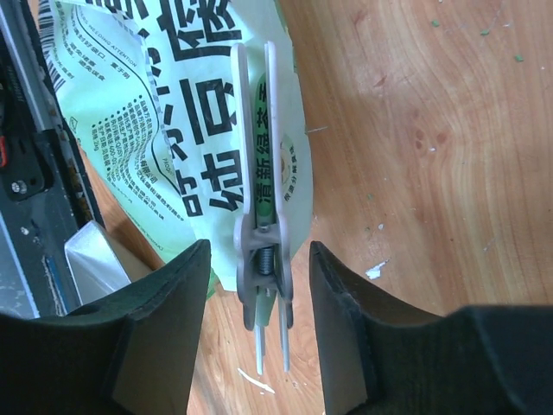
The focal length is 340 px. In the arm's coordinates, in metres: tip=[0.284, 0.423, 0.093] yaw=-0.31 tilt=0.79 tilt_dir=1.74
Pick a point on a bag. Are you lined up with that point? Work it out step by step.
Bag: pixel (138, 112)
Where the gripper would land if lowered vertically: (259, 249)
Offset right in the picture ≈ -0.072 m
Offset up in the picture ≈ 0.062 m
Picture right, in the arm's axes = (cos(yaw), sin(yaw)) = (cos(-0.31), sin(-0.31)) = (0.952, -0.305)
Picture up, in the arm's axes = (-sin(yaw), cos(yaw)) = (0.305, 0.952)
Move = offset right × picture right + offset up × picture up = -0.072 × (0.952, -0.305) + 0.062 × (0.305, 0.952) = (-0.050, 0.081) m
New position = tip + move = (0.284, 0.423) + (-0.050, 0.081) = (0.234, 0.504) m
Length of the move = √((-0.050)² + 0.081²) = 0.095 m
Lined up (within 0.02 m)? 0.095 ≥ 0.02, so no
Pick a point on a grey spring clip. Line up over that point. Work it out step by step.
Grey spring clip: pixel (244, 259)
Where the gripper would land if lowered vertically: (259, 249)
Offset right in the picture ≈ 0.003 m
Offset up in the picture ≈ 0.002 m
Picture right, in the arm's axes = (cos(yaw), sin(yaw)) = (cos(-0.31), sin(-0.31)) = (0.952, -0.305)
Picture up, in the arm's axes = (-sin(yaw), cos(yaw)) = (0.305, 0.952)
Move = offset right × picture right + offset up × picture up = 0.003 × (0.952, -0.305) + 0.002 × (0.305, 0.952) = (0.003, 0.001) m
New position = tip + move = (0.284, 0.423) + (0.003, 0.001) = (0.287, 0.424) m
Length of the move = √(0.003² + 0.001²) = 0.003 m
Lined up to begin with (within 0.02 m)? 0.003 < 0.02, so yes
